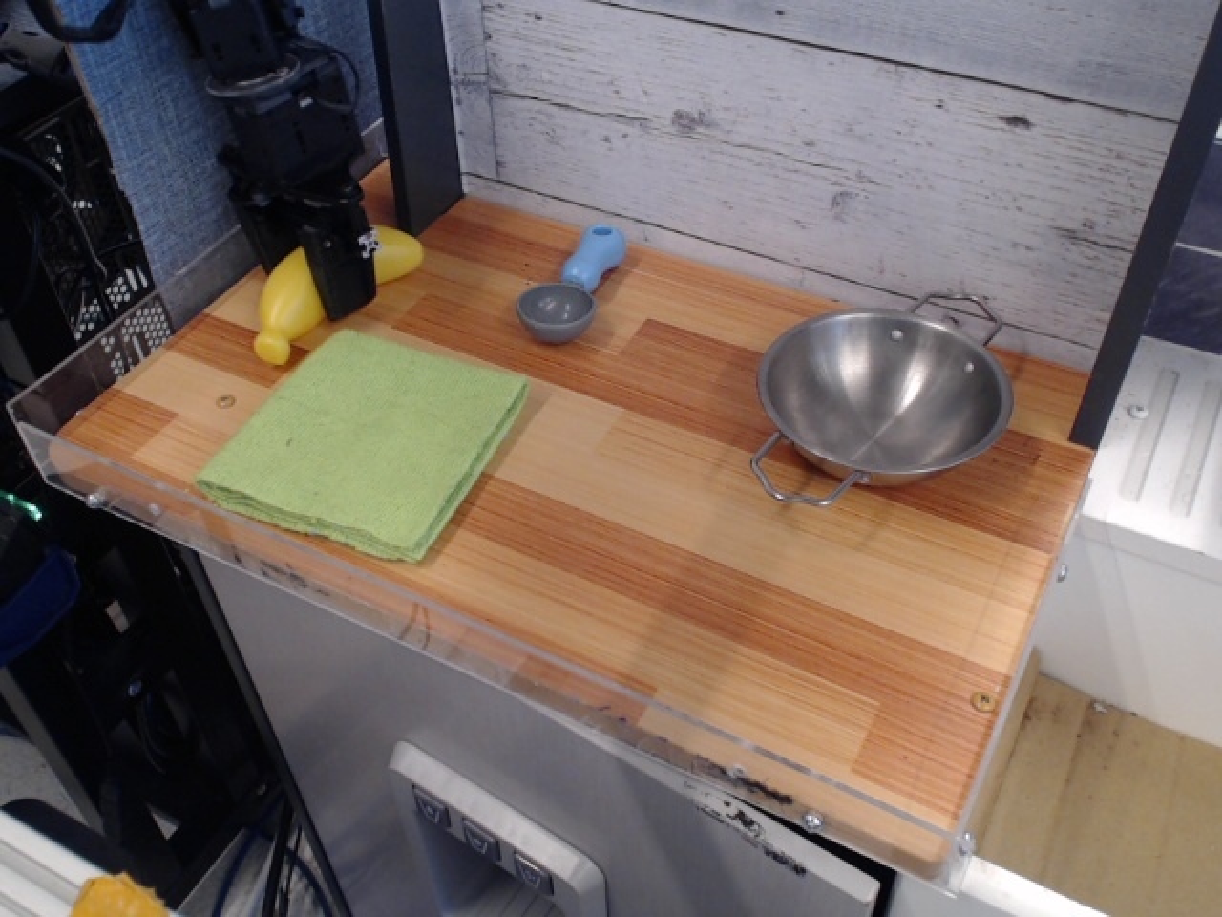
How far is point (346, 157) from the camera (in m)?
0.515
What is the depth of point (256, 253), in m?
0.546
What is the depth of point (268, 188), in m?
0.504
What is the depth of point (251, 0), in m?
0.460
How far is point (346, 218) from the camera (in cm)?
49.4
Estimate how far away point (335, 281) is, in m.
0.513
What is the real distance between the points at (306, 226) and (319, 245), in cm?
1.0
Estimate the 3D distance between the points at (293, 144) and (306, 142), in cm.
0.7
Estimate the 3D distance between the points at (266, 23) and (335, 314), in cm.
12.5
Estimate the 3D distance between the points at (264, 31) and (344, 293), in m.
0.115
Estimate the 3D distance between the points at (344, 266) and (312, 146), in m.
0.054
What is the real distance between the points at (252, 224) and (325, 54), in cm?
8.5
